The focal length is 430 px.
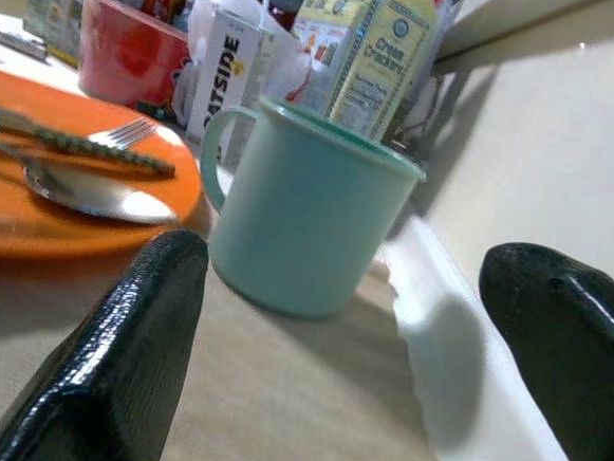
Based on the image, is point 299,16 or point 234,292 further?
point 299,16

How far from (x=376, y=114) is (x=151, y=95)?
212mm

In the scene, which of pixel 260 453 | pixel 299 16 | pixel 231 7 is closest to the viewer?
pixel 260 453

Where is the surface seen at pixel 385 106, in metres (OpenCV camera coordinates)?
(0.072, -0.115, 0.391)

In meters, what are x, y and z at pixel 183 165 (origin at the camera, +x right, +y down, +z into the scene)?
(-0.076, -0.040, 0.262)

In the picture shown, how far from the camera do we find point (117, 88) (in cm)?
39.3

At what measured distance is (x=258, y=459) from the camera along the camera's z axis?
0.110 meters

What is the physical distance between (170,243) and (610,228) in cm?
14.6

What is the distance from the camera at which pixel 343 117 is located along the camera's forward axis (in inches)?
15.07

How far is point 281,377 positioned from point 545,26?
11.24 inches

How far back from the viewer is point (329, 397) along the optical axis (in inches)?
5.72

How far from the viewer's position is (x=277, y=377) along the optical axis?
143mm

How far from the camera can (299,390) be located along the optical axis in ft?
0.465

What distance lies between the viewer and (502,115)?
285mm

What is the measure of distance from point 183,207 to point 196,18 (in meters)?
0.236

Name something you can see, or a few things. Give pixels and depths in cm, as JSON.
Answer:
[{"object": "white wall", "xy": [543, 160], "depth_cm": 20.8}, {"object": "tall pale carton", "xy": [382, 54], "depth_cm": 36.7}]

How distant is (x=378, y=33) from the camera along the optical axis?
14.12 inches

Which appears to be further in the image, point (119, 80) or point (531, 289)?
point (119, 80)
